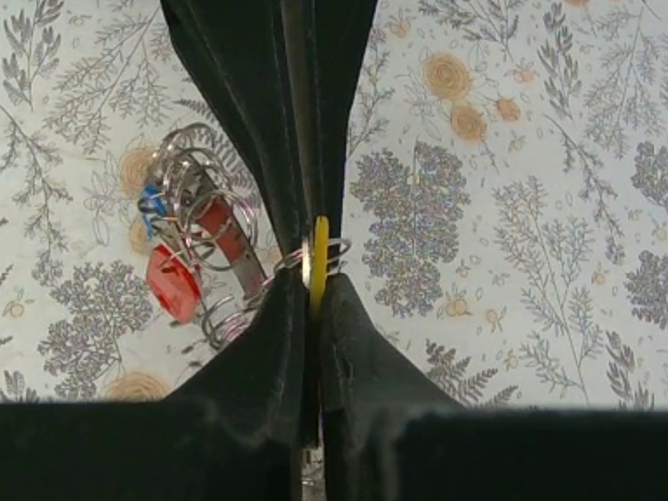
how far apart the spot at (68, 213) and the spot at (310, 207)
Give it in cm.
About 30.6 cm, straight-line.
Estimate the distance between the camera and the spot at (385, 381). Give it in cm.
The depth is 8.7 cm.
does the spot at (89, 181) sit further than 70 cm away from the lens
No.
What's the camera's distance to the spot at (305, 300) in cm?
It's roughly 12.5 cm from the lens.
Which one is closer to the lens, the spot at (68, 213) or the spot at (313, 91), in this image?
the spot at (313, 91)
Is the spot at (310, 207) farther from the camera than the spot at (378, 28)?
No.
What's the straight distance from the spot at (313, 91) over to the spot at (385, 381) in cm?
Roughly 7.7 cm.
